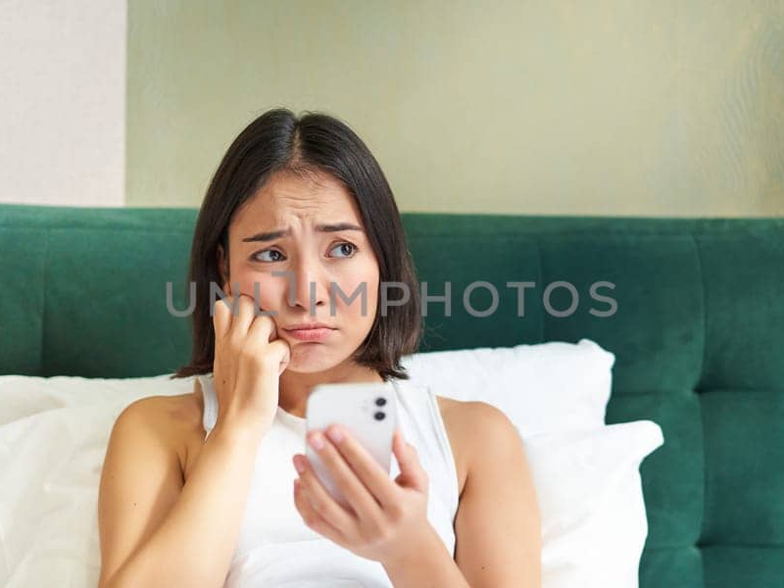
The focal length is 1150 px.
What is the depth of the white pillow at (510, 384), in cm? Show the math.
Edges: (410, 378), (615, 360)
Actual size ≈ 28.1 cm
Size in pixels = √((615 - 410)² + (378 - 360)²) = 206 px
Distance from the camera = focal length · actual size / size in pixels = 1150 · 28.1 / 206 = 156.9 cm
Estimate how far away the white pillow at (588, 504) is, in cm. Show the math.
Edges: (597, 427), (597, 587)
Actual size ≈ 20.6 cm
Size in pixels = 587 - 427 = 160 px
Distance from the camera = focal length · actual size / size in pixels = 1150 · 20.6 / 160 = 148.1 cm
